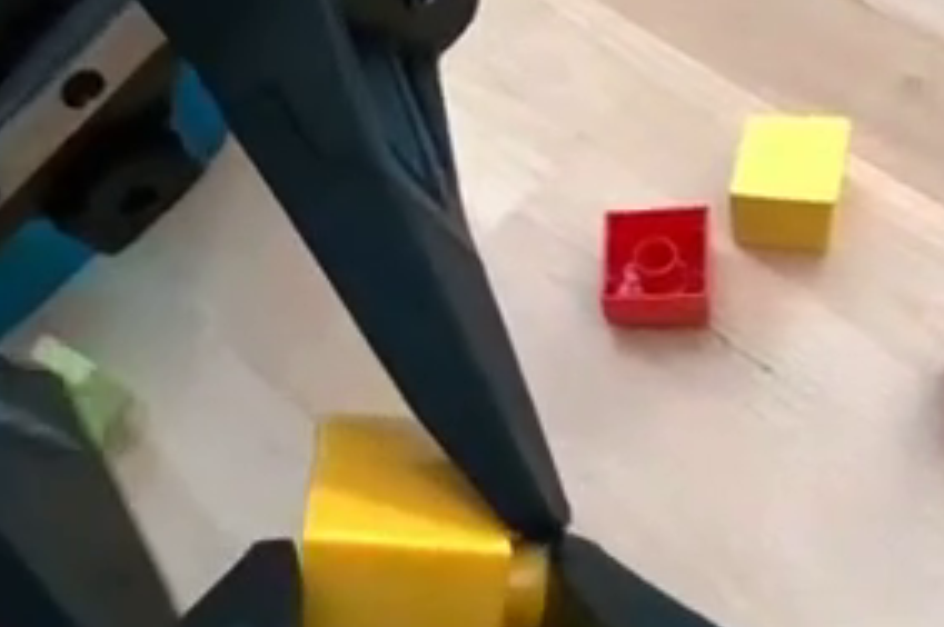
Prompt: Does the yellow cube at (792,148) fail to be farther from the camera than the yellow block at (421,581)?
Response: no

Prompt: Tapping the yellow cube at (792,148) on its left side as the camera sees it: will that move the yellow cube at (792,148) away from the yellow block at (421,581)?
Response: yes

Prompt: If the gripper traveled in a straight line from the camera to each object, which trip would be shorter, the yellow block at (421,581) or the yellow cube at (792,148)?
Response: the yellow block

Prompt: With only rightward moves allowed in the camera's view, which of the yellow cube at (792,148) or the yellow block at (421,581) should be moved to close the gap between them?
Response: the yellow block

